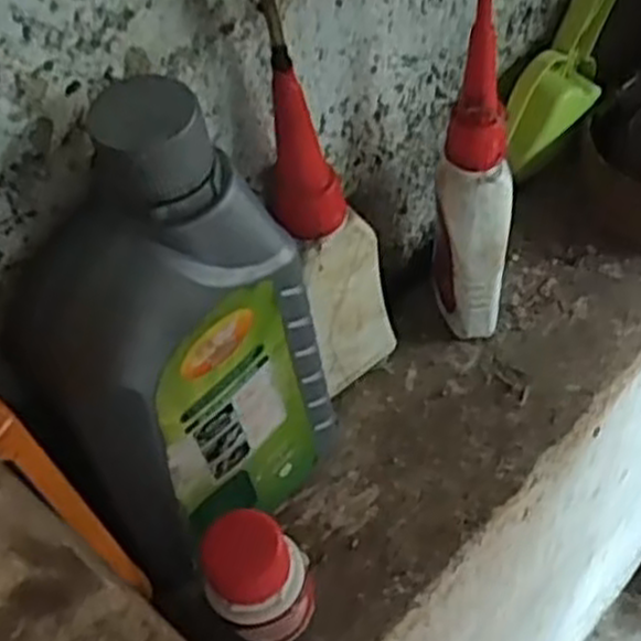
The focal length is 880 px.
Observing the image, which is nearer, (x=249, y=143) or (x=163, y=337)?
(x=163, y=337)

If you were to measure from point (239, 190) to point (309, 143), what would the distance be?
6.7 cm

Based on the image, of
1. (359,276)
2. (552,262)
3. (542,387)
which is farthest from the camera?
(552,262)

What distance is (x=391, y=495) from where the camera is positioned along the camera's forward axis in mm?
421

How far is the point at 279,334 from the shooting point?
339 millimetres

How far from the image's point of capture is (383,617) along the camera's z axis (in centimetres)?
38.5

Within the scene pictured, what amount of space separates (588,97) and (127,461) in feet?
1.143

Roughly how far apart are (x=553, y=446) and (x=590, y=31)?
24.3cm

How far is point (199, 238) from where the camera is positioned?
0.961ft

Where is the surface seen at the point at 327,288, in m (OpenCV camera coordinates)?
(0.004, -0.013, 0.397)

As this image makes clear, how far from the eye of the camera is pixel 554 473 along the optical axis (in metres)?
0.439

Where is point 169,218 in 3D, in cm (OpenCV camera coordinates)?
(-4.6, -3.0, 28.7)

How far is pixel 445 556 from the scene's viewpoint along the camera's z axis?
1.319 feet

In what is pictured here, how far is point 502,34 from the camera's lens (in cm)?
46.7

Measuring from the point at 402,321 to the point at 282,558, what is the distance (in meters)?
0.181

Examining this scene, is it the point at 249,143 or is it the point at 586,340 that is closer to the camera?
the point at 249,143

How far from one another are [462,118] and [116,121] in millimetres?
164

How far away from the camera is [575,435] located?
1.422ft

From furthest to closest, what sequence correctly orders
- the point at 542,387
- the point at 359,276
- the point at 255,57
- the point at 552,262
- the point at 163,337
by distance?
the point at 552,262
the point at 542,387
the point at 359,276
the point at 255,57
the point at 163,337

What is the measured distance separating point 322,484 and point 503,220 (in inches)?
6.09

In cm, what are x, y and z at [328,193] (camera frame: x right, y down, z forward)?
(0.5, -5.1, 37.4)

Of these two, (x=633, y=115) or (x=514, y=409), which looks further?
(x=633, y=115)

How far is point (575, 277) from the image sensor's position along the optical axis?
19.41 inches
